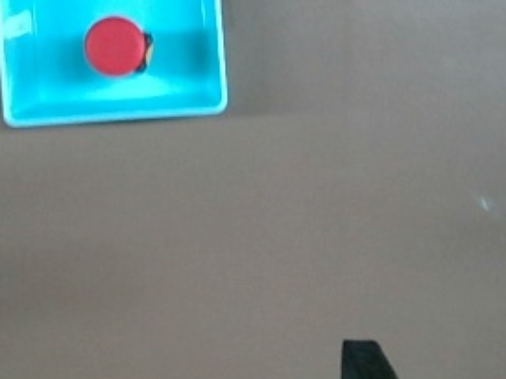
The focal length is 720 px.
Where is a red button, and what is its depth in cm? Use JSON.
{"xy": [113, 45], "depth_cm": 44.6}
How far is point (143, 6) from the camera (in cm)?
52.3
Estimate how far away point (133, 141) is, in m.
0.527
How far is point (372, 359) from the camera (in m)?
0.138
